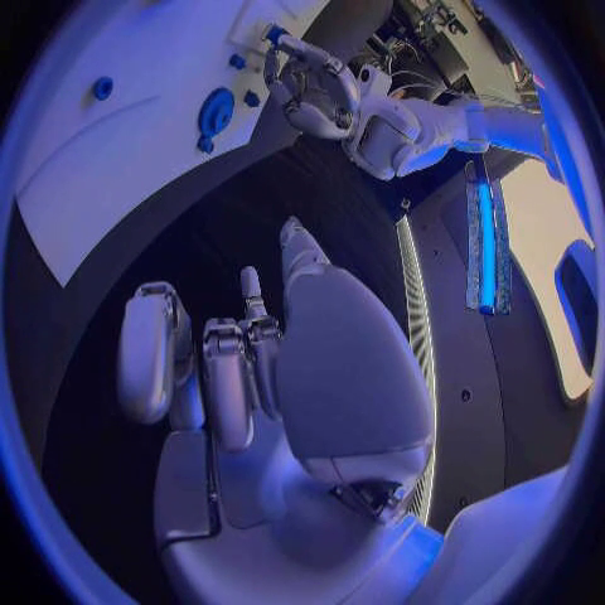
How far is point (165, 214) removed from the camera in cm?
22.7

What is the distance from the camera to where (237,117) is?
217 millimetres

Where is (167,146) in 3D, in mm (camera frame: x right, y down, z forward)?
(-157, -150, 134)

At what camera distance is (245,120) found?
241 millimetres

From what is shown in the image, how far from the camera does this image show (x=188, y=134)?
0.15 meters

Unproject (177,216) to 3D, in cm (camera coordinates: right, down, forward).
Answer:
(-23.4, -13.5, 26.4)

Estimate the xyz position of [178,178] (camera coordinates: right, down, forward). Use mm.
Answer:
(-189, -158, 201)

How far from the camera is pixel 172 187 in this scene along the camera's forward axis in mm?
200

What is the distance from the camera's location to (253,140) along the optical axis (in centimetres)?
33.8

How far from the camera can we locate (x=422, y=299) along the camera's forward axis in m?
1.41

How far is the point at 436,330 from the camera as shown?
120.0cm

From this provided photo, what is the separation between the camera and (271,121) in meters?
0.34
